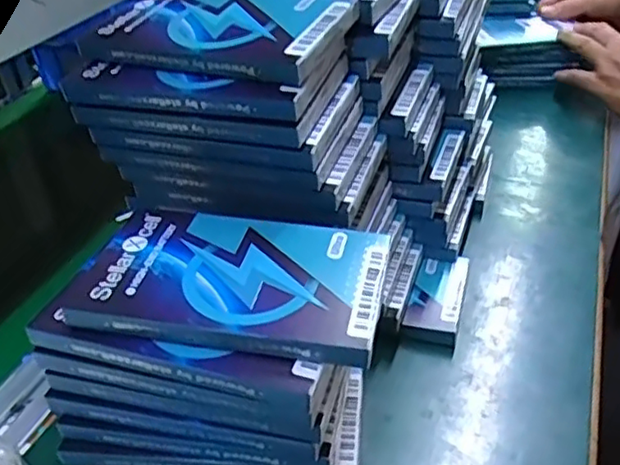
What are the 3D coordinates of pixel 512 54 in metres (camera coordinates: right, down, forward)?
(0.214, -0.187, 0.680)

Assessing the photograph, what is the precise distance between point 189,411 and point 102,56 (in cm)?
19.2

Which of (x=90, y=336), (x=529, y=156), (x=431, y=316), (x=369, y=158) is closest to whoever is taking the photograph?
(x=90, y=336)

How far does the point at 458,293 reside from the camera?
44.6 centimetres

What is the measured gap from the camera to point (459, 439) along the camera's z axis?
35.7 centimetres

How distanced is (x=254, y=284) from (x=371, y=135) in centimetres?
13.9

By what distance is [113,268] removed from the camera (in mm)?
303

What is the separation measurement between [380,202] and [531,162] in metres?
0.239

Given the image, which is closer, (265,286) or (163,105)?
(265,286)

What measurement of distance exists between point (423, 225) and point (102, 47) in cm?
22.9

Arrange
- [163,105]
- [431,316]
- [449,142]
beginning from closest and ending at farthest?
[163,105], [431,316], [449,142]

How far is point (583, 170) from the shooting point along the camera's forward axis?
59.7cm

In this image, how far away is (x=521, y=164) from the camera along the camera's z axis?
58.9cm

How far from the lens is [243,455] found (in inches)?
12.09

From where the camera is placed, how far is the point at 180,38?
337mm

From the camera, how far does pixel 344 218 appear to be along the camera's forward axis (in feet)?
1.143

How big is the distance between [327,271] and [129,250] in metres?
0.096

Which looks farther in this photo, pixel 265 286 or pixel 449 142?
pixel 449 142

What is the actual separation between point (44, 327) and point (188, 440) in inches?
3.27

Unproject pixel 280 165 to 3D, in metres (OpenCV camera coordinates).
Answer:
(-0.015, -0.034, 0.334)

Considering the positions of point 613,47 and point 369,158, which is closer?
point 369,158

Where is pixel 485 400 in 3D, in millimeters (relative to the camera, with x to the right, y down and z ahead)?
(102, 98, 377)

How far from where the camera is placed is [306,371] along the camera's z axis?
0.269 meters
